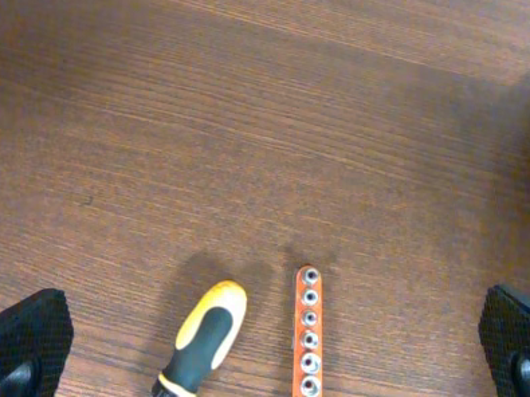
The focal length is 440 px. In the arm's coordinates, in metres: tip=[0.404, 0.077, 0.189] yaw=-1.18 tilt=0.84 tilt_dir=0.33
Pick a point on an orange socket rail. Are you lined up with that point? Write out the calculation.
Orange socket rail: at (309, 278)
Where the gripper would land if lowered vertically: (255, 322)
Error right in the picture ≈ 0.033 m
Error up in the picture ≈ 0.027 m
Picture right, in the arm's axes = (cos(yaw), sin(yaw)) = (cos(-1.18), sin(-1.18)) = (0.381, -0.925)
Picture up, in the arm's axes = (-sin(yaw), cos(yaw)) = (0.925, 0.381)
Move = error right × picture right + error up × picture up = 0.033 × (0.381, -0.925) + 0.027 × (0.925, 0.381) = (0.038, -0.020) m
New position = tip + move = (0.404, 0.077) + (0.038, -0.020) = (0.442, 0.057) m
Distance to move = √(0.038² + (-0.020)²) = 0.043 m
Lined up (within 0.02 m)? 0.043 ≥ 0.02, so no
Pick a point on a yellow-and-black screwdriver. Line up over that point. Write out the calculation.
Yellow-and-black screwdriver: at (207, 334)
Where the gripper would land if lowered vertically: (255, 322)
Error right in the picture ≈ -0.028 m
Error up in the picture ≈ -0.007 m
Picture right, in the arm's axes = (cos(yaw), sin(yaw)) = (cos(-1.18), sin(-1.18)) = (0.381, -0.925)
Picture up, in the arm's axes = (-sin(yaw), cos(yaw)) = (0.925, 0.381)
Move = error right × picture right + error up × picture up = -0.028 × (0.381, -0.925) + (-0.007) × (0.925, 0.381) = (-0.017, 0.023) m
New position = tip + move = (0.404, 0.077) + (-0.017, 0.023) = (0.387, 0.100) m
Distance to move = √((-0.017)² + 0.023²) = 0.029 m
Lined up already (within 0.02 m)? 0.029 ≥ 0.02, so no
